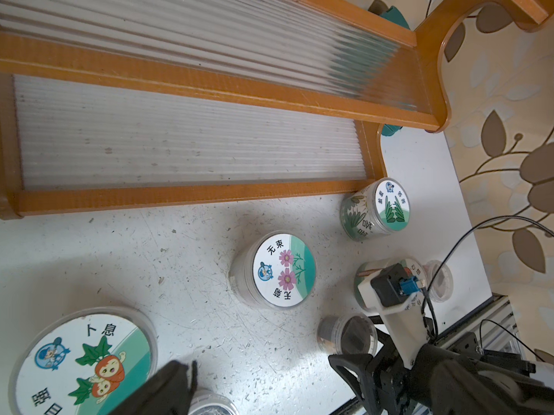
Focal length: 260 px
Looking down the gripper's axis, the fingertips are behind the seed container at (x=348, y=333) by 18.9 centimetres.
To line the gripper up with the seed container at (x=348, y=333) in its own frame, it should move 4.8 centimetres right and 18.8 centimetres down.
